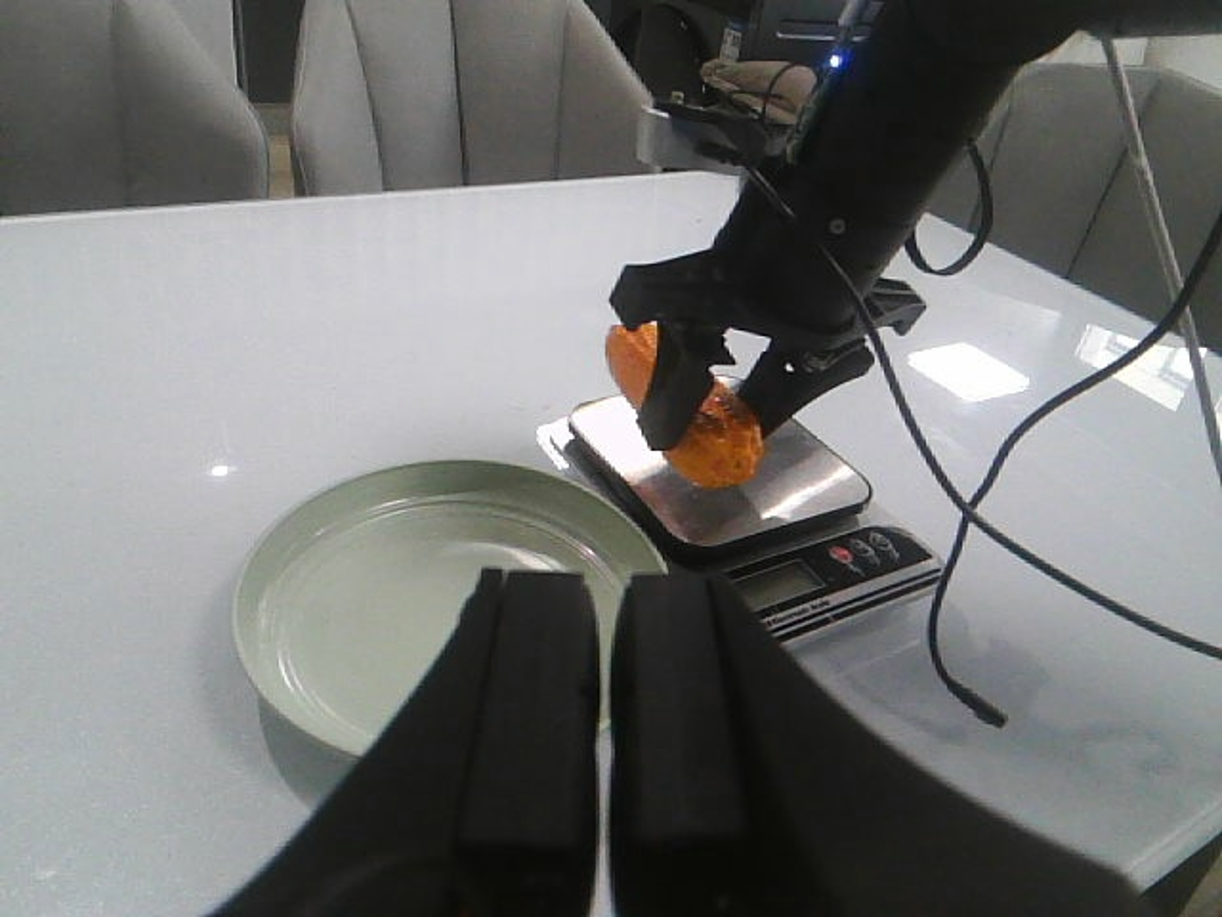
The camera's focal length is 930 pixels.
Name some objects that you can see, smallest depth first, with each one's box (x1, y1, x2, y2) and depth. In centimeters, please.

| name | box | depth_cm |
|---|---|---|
| light green plate | [233, 460, 664, 755] | 43.2 |
| digital kitchen scale | [538, 395, 941, 640] | 49.7 |
| gray chair | [0, 0, 269, 216] | 98.0 |
| gray chair | [292, 0, 647, 195] | 114.7 |

